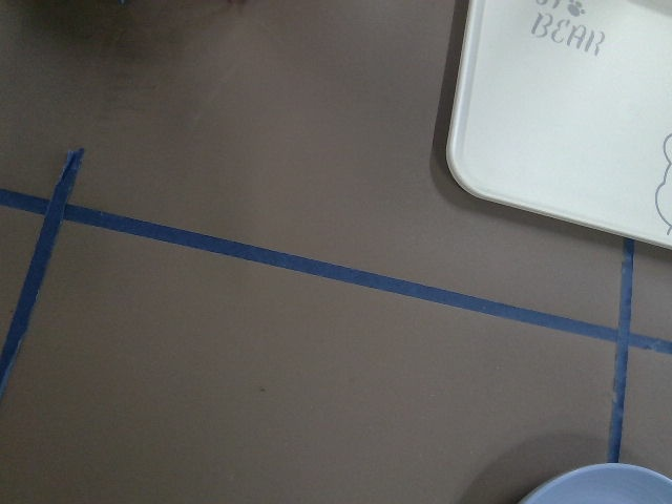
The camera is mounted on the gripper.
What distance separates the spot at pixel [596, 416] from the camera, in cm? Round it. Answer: ~35 centimetres
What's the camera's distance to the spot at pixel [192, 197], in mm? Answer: ~315 millimetres
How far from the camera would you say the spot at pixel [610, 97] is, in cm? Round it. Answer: ~39 centimetres
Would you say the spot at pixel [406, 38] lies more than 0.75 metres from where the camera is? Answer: No
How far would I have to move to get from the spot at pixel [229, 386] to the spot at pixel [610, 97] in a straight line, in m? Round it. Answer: ~0.36 metres
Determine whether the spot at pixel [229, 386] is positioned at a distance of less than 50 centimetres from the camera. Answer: Yes
